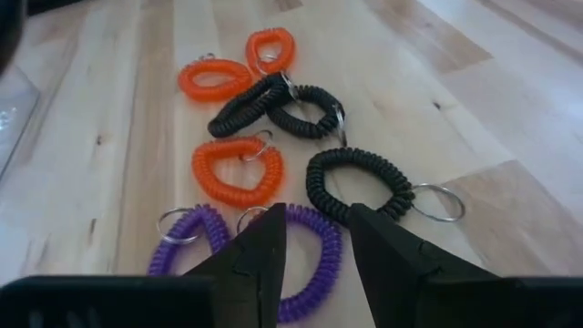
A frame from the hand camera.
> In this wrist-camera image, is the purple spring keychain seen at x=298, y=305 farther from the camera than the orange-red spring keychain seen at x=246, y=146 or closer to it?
closer
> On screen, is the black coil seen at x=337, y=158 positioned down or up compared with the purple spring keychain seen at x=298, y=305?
up
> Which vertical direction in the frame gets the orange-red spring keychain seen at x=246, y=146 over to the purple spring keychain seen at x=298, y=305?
down
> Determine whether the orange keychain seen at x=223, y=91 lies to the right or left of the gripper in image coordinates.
left
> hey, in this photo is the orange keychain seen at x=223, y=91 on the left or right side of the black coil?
left
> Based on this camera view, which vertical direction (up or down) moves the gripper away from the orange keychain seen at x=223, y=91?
down
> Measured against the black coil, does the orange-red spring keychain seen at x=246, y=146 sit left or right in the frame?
left
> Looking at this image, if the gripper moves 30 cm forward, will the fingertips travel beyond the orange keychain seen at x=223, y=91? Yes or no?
yes
